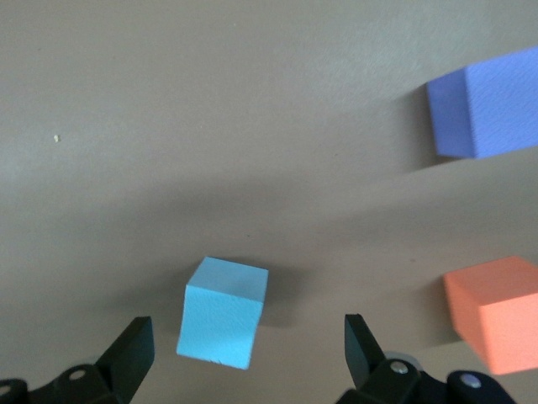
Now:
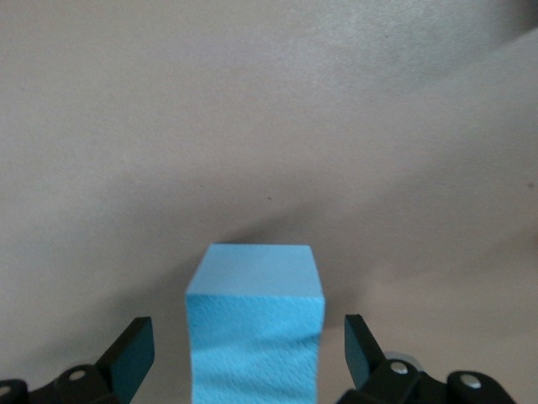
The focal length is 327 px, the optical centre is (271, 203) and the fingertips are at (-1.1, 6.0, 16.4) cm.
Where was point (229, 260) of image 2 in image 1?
[217, 270]
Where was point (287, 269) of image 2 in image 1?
[250, 283]
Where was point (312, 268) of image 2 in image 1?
[263, 283]
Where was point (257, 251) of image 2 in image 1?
[236, 266]
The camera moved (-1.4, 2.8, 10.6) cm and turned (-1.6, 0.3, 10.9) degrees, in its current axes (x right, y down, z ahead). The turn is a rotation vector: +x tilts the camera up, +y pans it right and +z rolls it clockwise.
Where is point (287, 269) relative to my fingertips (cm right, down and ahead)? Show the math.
Same point in image 1: (250, 283)
Lens distortion: small
With the camera's turn undone = (250, 283) rotated by (1.6, -0.3, -10.9) degrees = (263, 276)
Disparity in x = 263 - 287 = -24 px
Pixels from centre = 263 - 271 = -8 px
Depth = (focal length * move right - pixels from centre * move ahead) / disparity = (327 * (-1.4) - (-8) * 10.6) / (-24) = (-457.8 - (-84.8)) / (-24) = -373 / (-24) = 15.5 cm
Right of the camera = (x - centre x) * depth / focal length = (287 - 271) * 15.5 / 327 = 0.8 cm
Down from the camera = (y - centre y) * depth / focal length = (269 - 203) * 15.5 / 327 = 3.1 cm
From the fingertips = (right, down, depth) - fingertips = (0.8, 3.1, 15.5) - (-1.1, 6.0, 16.4) = (1.9, -2.9, -0.9) cm
Between the fingers? no
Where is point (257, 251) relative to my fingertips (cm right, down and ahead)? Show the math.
Same point in image 1: (236, 266)
Lens distortion: small, but the parallax is too slight for a reliable depth
Depth ~ 18.4 cm
Right of the camera = (x - centre x) * depth / focal length = (257 - 271) * 18.4 / 327 = -0.8 cm
Down from the camera = (y - centre y) * depth / focal length = (251 - 203) * 18.4 / 327 = 2.7 cm
From the fingertips = (right, down, depth) - fingertips = (-0.8, 2.7, 18.4) - (-1.1, 6.0, 16.4) = (0.3, -3.3, 2.0) cm
Between the fingers? no
